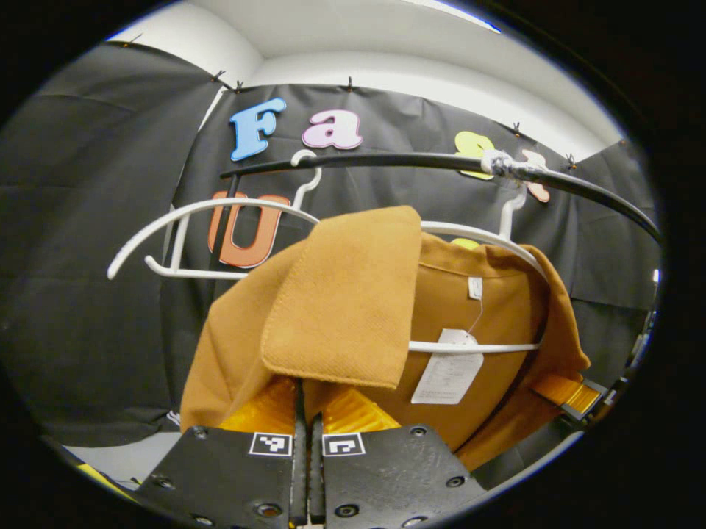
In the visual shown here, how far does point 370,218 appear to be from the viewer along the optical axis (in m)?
0.12

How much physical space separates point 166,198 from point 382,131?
2.720 feet

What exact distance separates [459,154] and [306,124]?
56.7 cm

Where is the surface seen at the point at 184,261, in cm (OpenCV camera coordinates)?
(-60.0, -1.3, 68.6)

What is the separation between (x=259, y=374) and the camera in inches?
3.55

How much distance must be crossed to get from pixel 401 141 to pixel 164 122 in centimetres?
89.3

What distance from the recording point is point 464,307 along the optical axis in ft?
0.48

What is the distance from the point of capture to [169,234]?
671 millimetres

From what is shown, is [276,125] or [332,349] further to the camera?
[276,125]

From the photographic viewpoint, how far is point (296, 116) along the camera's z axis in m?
0.72

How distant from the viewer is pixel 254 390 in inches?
3.49

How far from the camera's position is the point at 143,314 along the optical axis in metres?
0.57

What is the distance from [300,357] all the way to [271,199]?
713 mm

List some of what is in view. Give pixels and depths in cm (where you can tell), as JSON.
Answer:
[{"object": "paper tag", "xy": [448, 375], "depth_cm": 14.4}, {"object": "white hanger", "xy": [474, 347]}, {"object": "black rail", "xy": [401, 159], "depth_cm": 19.5}]

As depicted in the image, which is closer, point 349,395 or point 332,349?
point 332,349

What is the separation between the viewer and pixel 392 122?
71.8 cm

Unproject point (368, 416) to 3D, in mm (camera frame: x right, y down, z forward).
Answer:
(10, 73, 82)

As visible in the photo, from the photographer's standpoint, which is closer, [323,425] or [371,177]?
[323,425]
